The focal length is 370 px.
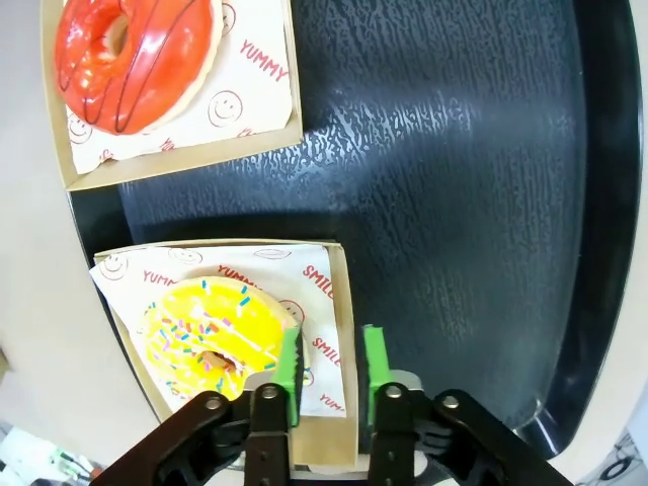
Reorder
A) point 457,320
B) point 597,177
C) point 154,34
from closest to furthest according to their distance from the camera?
point 154,34 → point 597,177 → point 457,320

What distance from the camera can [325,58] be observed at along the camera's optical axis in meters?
0.147

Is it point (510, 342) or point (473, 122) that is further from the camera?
point (510, 342)

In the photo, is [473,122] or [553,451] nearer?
[473,122]

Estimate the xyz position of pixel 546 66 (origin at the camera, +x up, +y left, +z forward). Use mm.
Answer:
(85, -102, 132)

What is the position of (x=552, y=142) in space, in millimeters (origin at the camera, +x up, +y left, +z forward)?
(52, -108, 146)

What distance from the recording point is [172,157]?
0.498ft

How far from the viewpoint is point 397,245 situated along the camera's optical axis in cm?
17.7

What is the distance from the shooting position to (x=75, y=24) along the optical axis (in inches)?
4.65

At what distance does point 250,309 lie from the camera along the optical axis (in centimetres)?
15.8

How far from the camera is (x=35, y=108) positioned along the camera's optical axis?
179 millimetres

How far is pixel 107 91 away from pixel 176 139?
0.040 m

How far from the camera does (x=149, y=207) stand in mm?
187

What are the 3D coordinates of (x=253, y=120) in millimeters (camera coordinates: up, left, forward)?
(56, 30, 148)

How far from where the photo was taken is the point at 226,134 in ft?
0.493

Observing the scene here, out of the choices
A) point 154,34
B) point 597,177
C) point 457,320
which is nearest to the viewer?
point 154,34

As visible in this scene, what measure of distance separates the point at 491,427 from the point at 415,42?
14.9 cm

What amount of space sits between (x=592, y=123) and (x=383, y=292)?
13.9 cm

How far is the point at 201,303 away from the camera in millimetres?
159

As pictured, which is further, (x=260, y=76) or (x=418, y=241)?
(x=418, y=241)

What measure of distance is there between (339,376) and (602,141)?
0.589 feet

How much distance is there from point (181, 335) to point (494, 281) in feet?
0.526

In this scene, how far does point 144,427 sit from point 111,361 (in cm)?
7.9
